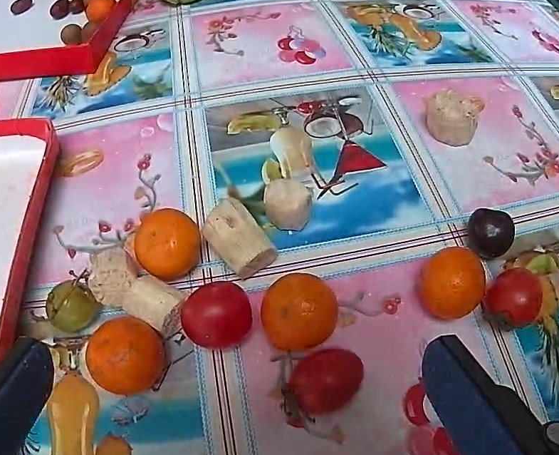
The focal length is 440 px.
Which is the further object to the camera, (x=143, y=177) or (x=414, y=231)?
(x=143, y=177)

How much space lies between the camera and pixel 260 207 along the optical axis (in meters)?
0.259

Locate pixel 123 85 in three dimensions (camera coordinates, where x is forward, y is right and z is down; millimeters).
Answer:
(330, -126, -117)

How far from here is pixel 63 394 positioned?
0.624ft

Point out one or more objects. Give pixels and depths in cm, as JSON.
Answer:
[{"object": "tomato", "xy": [325, 381], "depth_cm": 17.8}]

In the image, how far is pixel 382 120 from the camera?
0.301 m

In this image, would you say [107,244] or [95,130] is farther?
[95,130]

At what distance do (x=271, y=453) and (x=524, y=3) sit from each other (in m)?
0.556

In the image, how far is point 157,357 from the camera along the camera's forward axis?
0.607 feet

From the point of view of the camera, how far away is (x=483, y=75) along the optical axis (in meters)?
0.337

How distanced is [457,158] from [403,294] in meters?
0.115

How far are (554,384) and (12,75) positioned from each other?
1.566 ft

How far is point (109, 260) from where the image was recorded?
0.673 feet

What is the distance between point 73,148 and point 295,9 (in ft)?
0.833

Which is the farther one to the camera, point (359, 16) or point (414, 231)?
point (359, 16)

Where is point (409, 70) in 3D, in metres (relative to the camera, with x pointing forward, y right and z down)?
(0.337, 0.110, -0.129)

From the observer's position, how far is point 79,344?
207mm

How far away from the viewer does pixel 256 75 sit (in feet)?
1.087
